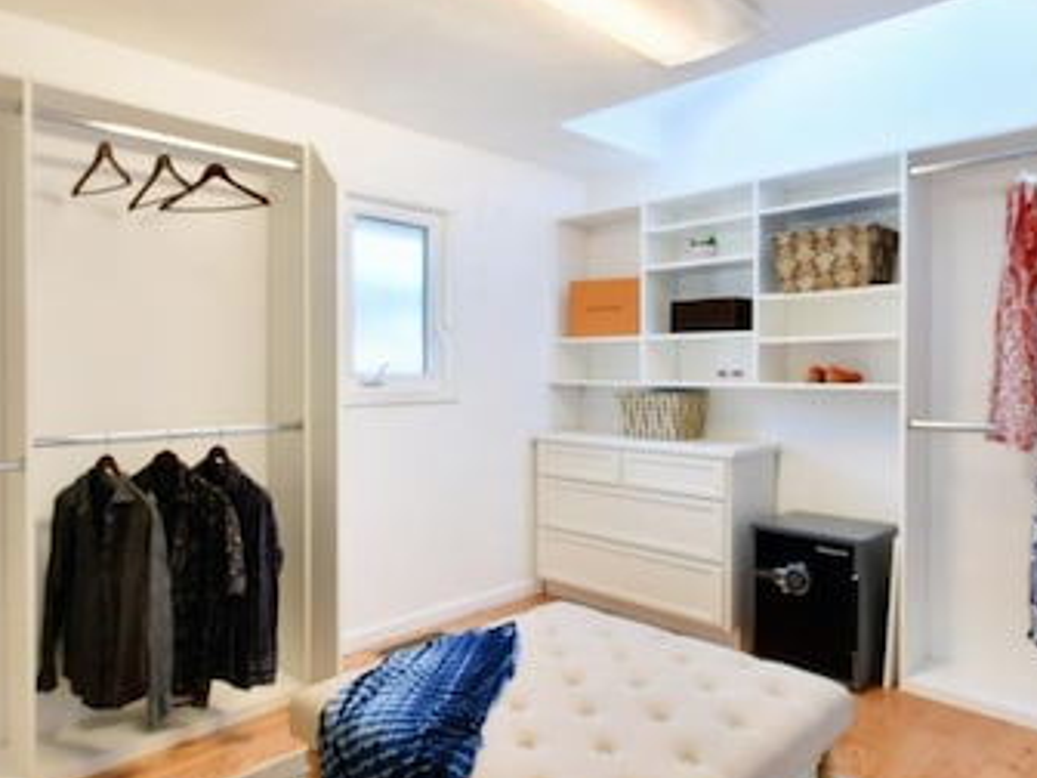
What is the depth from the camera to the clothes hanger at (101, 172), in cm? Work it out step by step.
Opposite edges: (71, 185), (133, 184)
Physical span across the view ≈ 20.3 cm
Span in pixels = √((133 - 71)² + (185 - 184)²) = 62 px
Focal length ≈ 760 px
Depth = focal length × physical span / span in pixels = 760 × 20.3 / 62 = 248.8 cm
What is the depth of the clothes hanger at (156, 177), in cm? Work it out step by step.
Opposite edges: (126, 209), (187, 178)
Physical span across the view ≈ 22.7 cm
Span in pixels = √((187 - 126)² + (209 - 178)²) = 68 px
Depth = focal length × physical span / span in pixels = 760 × 22.7 / 68 = 253.7 cm
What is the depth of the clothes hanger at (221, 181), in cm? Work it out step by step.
Opposite edges: (158, 206), (270, 204)
Physical span across the view ≈ 38.5 cm
Span in pixels = √((270 - 158)² + (206 - 204)²) = 112 px
Depth = focal length × physical span / span in pixels = 760 × 38.5 / 112 = 261.2 cm
